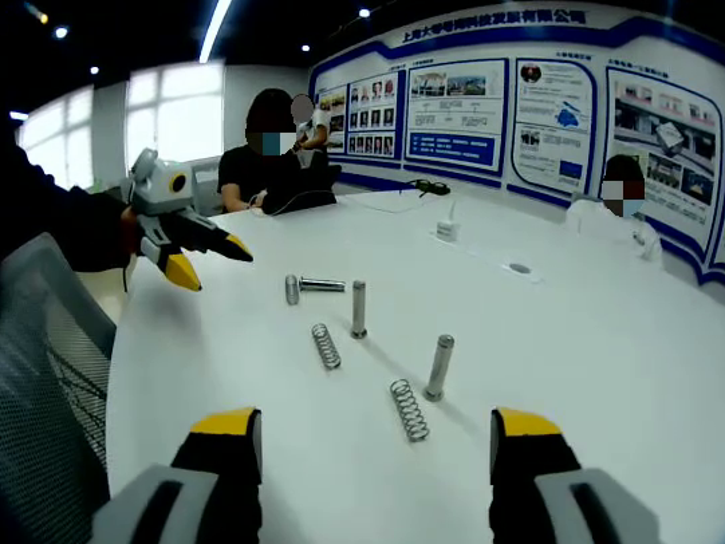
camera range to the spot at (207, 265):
0.422 m
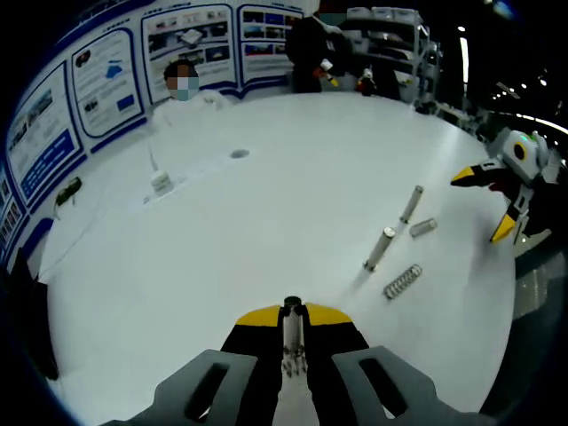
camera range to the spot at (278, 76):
1.859 m
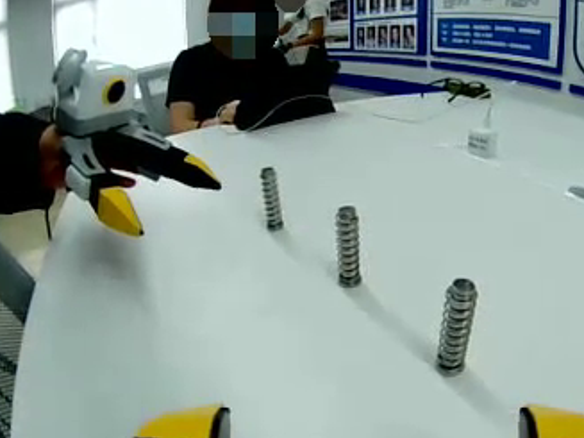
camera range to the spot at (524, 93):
2.026 m
